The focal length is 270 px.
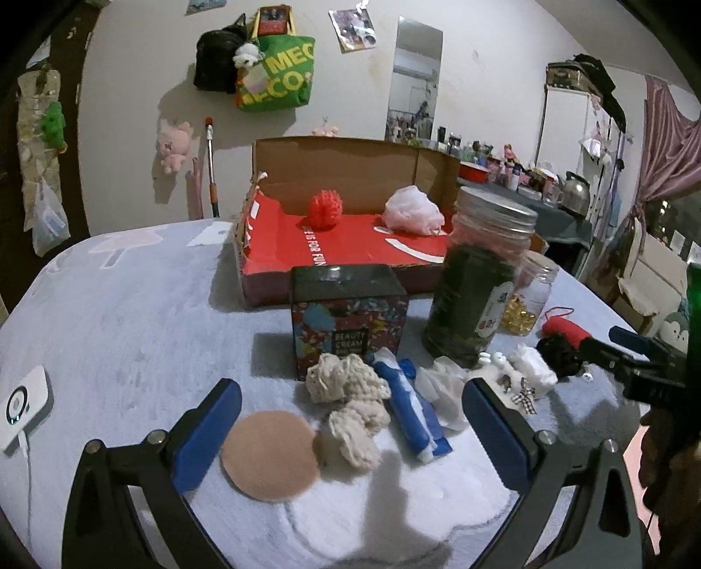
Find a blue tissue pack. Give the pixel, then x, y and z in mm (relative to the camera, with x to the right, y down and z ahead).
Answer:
(414,412), at (37, 63, 143)

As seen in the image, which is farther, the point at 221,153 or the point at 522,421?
the point at 221,153

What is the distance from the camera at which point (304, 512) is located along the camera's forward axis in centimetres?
10.1

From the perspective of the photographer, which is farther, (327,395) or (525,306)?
(525,306)

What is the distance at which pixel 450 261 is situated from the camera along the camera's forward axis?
17.3 centimetres

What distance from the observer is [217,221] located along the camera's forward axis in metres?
0.397

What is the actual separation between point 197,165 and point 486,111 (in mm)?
1713

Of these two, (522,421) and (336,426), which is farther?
(336,426)

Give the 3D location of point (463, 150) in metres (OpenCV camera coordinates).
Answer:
(0.667, -0.896, 1.286)

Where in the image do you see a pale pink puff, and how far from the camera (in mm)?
[414, 211], 380 mm

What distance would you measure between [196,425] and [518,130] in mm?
2187

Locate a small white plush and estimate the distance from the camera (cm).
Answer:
[516, 377], 16.9 cm

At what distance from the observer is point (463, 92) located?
3.696 feet

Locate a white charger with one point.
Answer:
(22,403)

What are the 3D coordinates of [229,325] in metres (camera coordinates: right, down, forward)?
(-0.098, 0.018, 0.204)

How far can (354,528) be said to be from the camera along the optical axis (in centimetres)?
9.6

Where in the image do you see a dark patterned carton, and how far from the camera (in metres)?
(348, 315), 0.149 metres

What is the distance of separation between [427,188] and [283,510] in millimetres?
515

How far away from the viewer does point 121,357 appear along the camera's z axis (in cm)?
15.5

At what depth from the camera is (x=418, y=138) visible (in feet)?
4.161

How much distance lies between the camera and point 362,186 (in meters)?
0.434

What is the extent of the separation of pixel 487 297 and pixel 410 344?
0.247ft

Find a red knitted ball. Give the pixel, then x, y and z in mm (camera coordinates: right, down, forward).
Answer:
(327, 209), at (-32, -132, 361)
